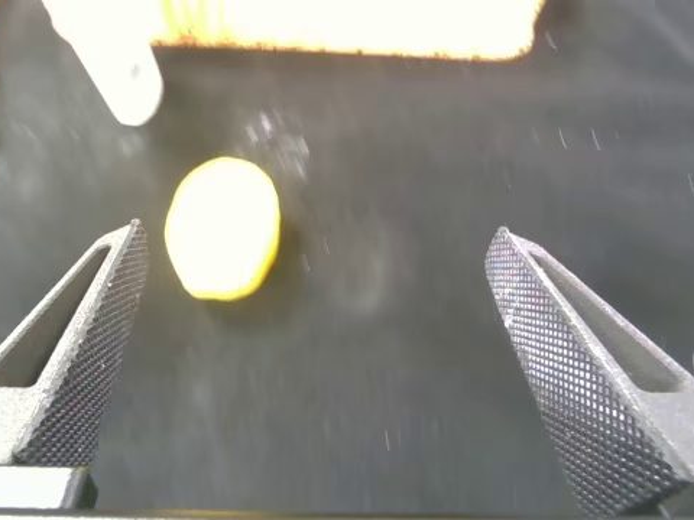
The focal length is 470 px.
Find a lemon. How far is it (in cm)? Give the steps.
Position in the image: (221, 231)
Edges: (222, 158), (222, 299)
Size in pixels = 299 - 158 = 141 px
True size ~ 8.4 cm
Distance = focal length * true size / size in pixels = 470 * 8.4 / 141 = 28.0 cm
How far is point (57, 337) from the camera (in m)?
0.093
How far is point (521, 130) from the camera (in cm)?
32.2
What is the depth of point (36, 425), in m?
0.075
